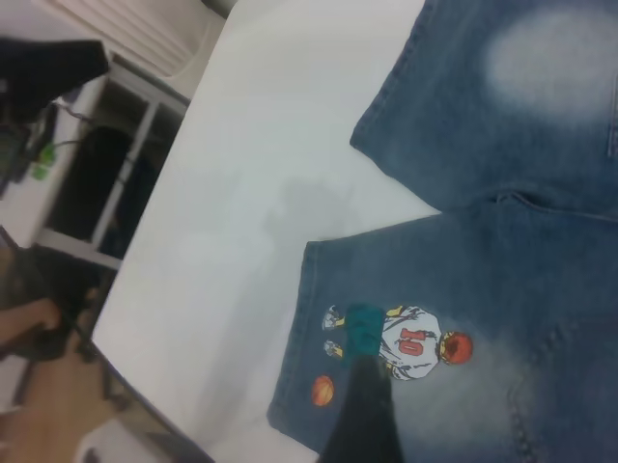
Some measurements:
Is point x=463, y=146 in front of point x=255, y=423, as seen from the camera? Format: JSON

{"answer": true}

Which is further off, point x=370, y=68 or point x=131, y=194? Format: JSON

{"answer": "point x=131, y=194"}

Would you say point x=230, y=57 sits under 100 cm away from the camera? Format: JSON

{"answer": true}

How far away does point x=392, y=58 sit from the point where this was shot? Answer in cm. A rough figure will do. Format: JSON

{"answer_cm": 61}

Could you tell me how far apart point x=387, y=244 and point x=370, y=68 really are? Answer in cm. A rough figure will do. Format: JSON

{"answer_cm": 21}

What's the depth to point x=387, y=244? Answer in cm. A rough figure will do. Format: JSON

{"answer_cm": 53}

